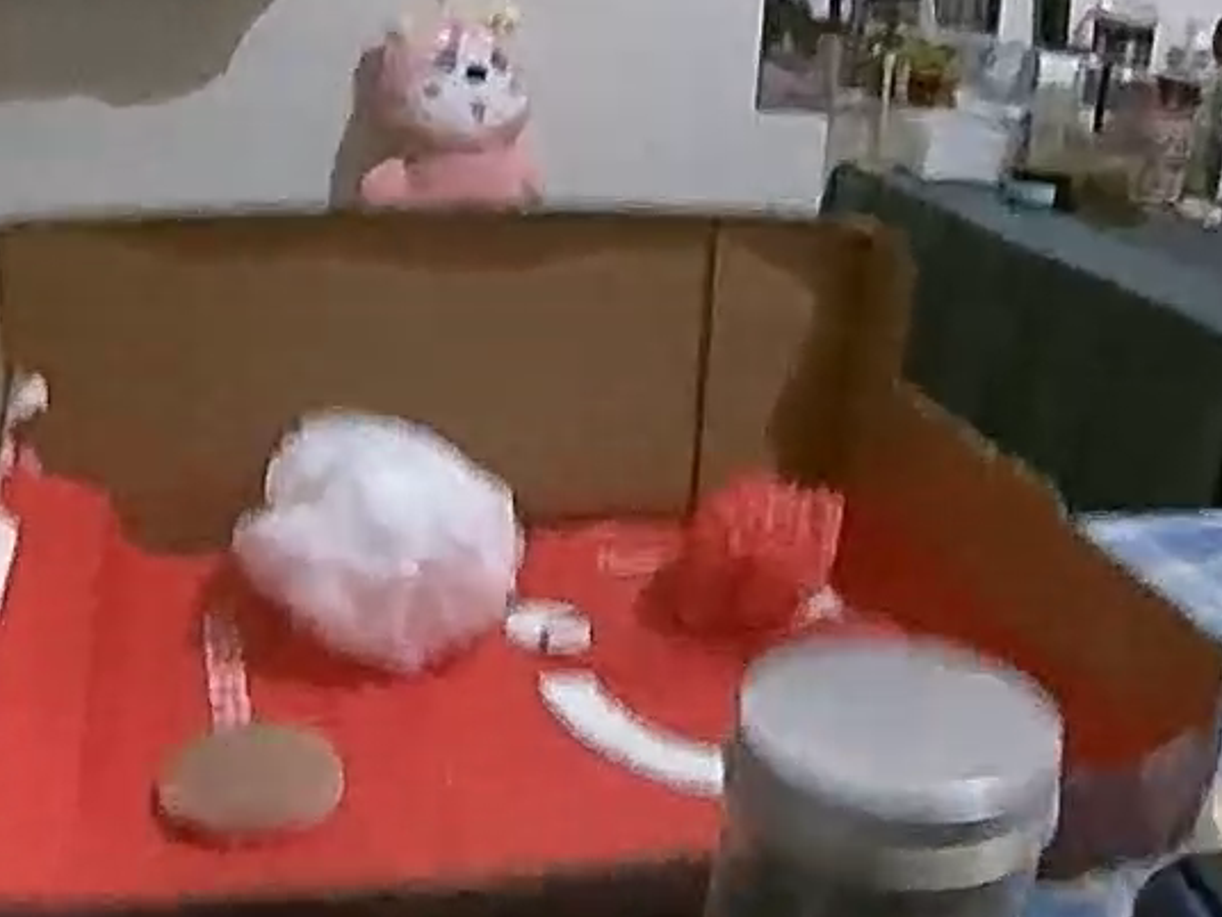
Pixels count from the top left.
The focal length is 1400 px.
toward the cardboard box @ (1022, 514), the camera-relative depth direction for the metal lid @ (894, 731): farther
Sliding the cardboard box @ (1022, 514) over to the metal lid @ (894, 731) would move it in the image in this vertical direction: down.
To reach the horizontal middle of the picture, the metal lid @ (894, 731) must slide left.
